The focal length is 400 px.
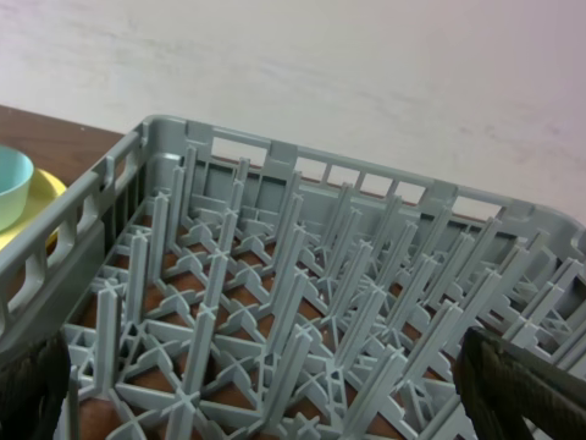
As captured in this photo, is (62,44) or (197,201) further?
(62,44)

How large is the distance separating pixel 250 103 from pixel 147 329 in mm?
387

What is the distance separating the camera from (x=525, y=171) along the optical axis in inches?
24.85

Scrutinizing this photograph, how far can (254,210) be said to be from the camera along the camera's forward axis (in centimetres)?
44.3

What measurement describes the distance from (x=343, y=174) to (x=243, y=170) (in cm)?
24.3

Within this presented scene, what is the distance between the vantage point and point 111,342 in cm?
22.0

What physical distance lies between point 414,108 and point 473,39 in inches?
4.26

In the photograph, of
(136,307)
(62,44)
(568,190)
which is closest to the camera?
(136,307)

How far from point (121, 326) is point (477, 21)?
55.1 centimetres

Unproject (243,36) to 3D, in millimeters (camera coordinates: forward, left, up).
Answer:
(528, 68, 248)

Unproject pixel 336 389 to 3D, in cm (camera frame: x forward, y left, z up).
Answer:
(28.3, -3.0, -11.9)

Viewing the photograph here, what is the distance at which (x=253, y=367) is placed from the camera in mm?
280

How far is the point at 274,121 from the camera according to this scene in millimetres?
584

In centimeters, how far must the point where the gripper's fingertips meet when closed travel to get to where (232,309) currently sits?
22.4

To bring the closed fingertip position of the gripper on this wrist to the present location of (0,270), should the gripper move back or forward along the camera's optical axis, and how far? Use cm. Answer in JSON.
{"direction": "forward", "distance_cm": 8.4}

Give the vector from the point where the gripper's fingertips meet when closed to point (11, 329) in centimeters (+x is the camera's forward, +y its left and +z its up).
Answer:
(10.1, 14.0, -2.4)

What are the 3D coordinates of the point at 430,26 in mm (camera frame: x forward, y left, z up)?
(528, -177, 251)

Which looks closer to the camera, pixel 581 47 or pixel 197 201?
pixel 197 201

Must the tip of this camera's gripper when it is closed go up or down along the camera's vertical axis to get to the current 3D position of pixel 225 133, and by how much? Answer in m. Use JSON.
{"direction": "up", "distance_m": 0.128}

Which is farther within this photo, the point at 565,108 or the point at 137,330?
the point at 565,108

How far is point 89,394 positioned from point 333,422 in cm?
15.3

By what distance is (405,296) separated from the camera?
350 mm

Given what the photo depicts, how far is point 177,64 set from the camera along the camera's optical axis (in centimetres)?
54.3

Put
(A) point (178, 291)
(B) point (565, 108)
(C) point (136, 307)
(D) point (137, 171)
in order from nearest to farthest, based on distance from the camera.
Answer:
(C) point (136, 307), (A) point (178, 291), (D) point (137, 171), (B) point (565, 108)

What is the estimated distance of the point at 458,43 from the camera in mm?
540

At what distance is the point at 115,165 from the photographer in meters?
0.309

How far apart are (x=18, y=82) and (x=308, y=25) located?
1.413ft
